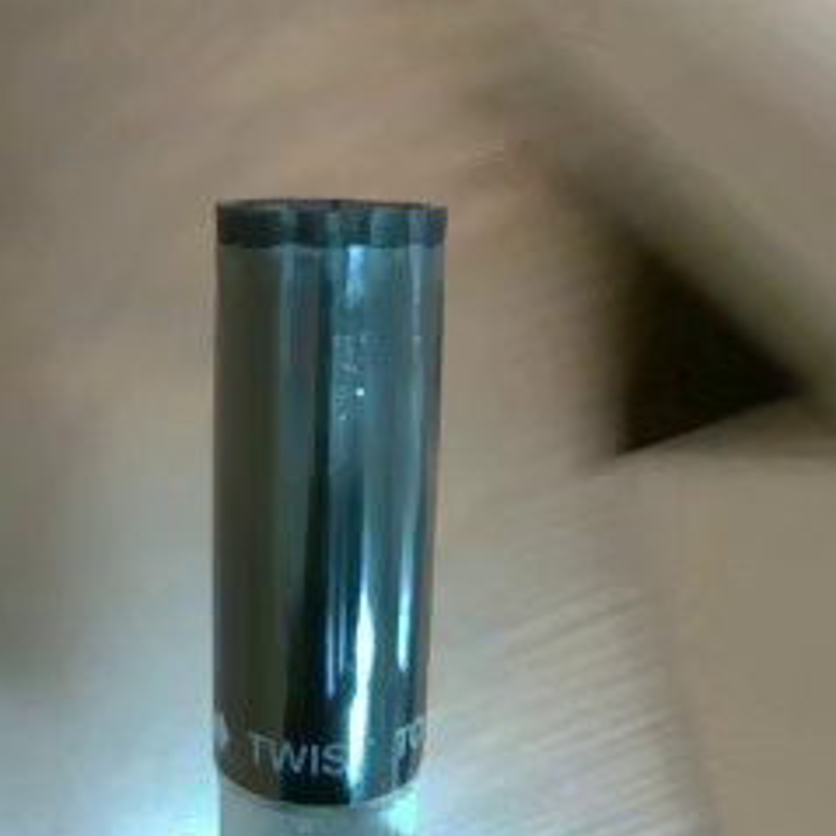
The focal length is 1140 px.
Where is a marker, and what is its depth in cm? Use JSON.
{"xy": [330, 264], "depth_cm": 6.8}
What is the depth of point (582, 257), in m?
0.245
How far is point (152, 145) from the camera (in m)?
0.217
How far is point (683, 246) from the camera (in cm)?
25.1
